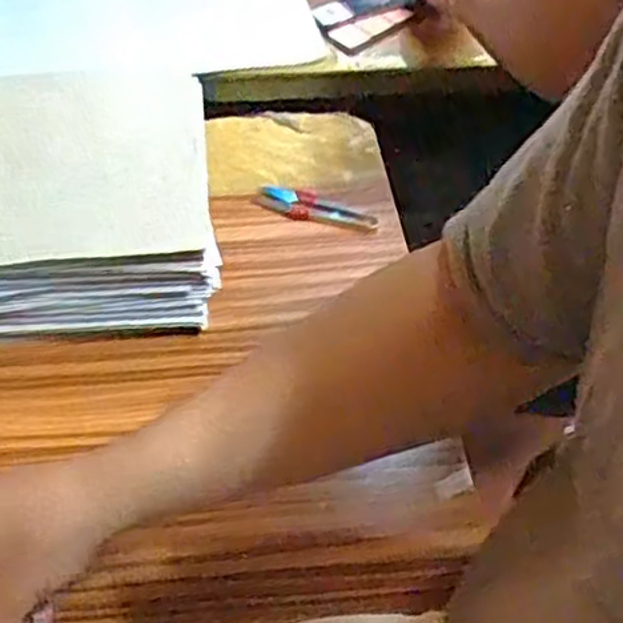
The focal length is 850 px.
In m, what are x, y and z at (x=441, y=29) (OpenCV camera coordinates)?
(0.122, -0.270, 0.850)

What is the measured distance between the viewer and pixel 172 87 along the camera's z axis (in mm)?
704

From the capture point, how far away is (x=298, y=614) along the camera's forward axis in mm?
501

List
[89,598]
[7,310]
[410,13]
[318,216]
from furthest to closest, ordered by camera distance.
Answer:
1. [410,13]
2. [318,216]
3. [7,310]
4. [89,598]

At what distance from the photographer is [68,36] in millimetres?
916

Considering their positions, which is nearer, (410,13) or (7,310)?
(7,310)

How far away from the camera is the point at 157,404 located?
58.1cm

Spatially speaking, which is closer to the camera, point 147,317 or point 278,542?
point 278,542

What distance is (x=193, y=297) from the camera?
593 mm

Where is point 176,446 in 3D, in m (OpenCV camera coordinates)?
(-0.070, 0.070, 0.431)

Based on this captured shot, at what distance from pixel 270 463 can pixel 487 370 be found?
119 millimetres

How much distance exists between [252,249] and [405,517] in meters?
0.25

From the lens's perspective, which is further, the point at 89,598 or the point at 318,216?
the point at 318,216

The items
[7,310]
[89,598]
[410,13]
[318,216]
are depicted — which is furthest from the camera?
[410,13]

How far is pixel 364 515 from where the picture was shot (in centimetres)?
54.9

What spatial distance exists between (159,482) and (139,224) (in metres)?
0.21

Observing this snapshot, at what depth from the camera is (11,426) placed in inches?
21.87

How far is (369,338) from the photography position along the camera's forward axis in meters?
0.43

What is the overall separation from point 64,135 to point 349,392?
0.31 m

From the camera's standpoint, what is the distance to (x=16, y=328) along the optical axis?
1.919ft

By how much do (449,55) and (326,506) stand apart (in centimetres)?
49.3

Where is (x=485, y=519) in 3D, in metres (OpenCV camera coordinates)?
(0.110, 0.134, 0.550)

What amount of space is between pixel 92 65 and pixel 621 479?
839mm
